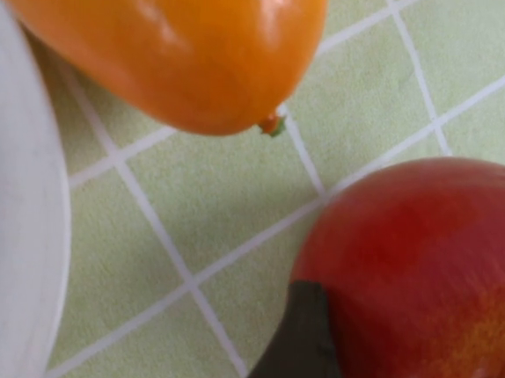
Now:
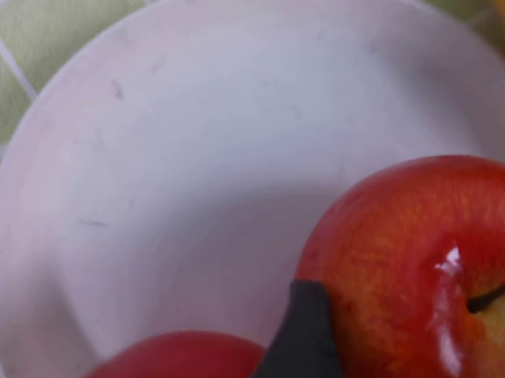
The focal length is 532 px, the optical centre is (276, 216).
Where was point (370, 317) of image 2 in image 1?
moved
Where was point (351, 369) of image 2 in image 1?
on the gripper
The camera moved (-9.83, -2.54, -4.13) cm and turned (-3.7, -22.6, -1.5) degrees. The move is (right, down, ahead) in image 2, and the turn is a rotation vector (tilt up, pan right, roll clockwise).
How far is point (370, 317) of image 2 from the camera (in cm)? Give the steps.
Match in image 1: it moved, so can't triangulate
Estimated depth ≈ 9.2 cm
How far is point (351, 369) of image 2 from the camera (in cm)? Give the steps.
Match in image 1: it moves with the camera, so can't triangulate
Estimated depth ≈ 9.3 cm
